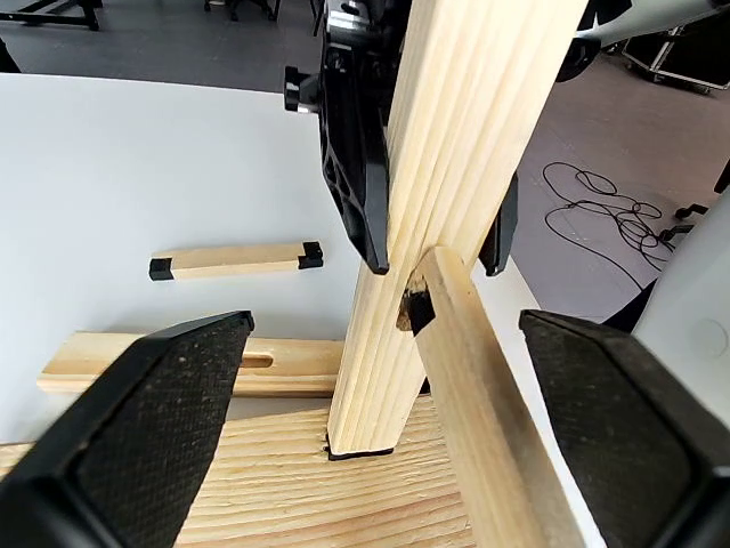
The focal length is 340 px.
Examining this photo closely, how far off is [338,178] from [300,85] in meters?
0.059

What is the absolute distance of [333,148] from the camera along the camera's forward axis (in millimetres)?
112

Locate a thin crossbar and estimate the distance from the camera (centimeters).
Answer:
(480, 399), 8.4 centimeters

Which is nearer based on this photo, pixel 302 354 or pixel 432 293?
pixel 432 293

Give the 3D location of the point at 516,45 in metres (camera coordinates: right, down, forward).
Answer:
(0.033, -0.059, 0.082)

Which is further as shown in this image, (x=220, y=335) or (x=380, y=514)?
(x=380, y=514)

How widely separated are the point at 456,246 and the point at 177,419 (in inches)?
3.58

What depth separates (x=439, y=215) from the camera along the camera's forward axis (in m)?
0.108

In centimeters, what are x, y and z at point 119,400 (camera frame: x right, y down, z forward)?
(-3.9, 1.6, 5.3)

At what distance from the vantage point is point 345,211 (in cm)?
11.3

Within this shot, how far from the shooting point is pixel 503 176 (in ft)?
0.339

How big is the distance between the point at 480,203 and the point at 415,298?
3.7cm

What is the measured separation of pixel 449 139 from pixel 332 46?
6.4 cm

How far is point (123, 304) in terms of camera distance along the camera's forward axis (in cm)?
25.2

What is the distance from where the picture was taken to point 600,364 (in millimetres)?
65

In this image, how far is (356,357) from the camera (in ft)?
0.487

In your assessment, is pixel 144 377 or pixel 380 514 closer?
pixel 144 377

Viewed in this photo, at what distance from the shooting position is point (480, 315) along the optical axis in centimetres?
9.7
